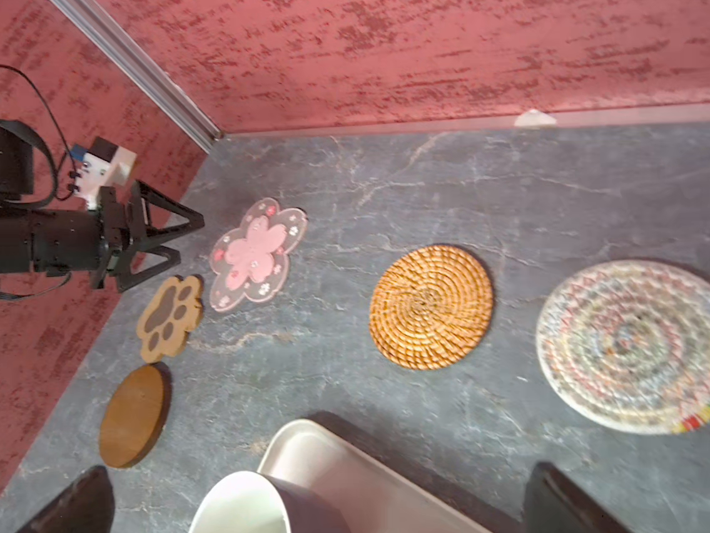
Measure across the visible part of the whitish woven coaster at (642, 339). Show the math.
Actual size ≈ 10.5 cm
Edges: (604, 424), (681, 269)
Apparent size = sqrt((681 - 604)^2 + (424 - 269)^2) = 173 px
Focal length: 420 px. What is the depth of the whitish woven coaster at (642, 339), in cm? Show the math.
Depth = focal length * actual size / apparent size = 420 * 10.5 / 173 = 25.5 cm
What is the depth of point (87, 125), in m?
0.668
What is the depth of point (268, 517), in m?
0.314
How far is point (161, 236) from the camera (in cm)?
41.6
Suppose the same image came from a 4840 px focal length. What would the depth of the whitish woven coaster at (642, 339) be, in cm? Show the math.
Depth = focal length * actual size / apparent size = 4840 * 10.5 / 173 = 293.8 cm
